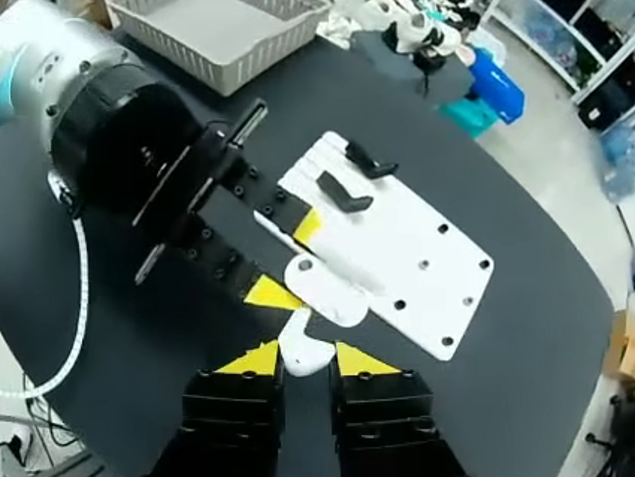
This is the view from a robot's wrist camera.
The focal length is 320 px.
Question: If I'm looking through this camera, how far away is the flat white pegged board near <399, 244>? Tell me briefly.
Answer: Close to 0.379 metres.

Question: Give the depth of point <517, 247> relative to the camera. Tell me briefly.
Answer: 0.426 metres or so.

Question: Which of point <356, 23> or point <520, 313> is the shorter distance from the camera? Tell me briefly.
Answer: Going with point <520, 313>.

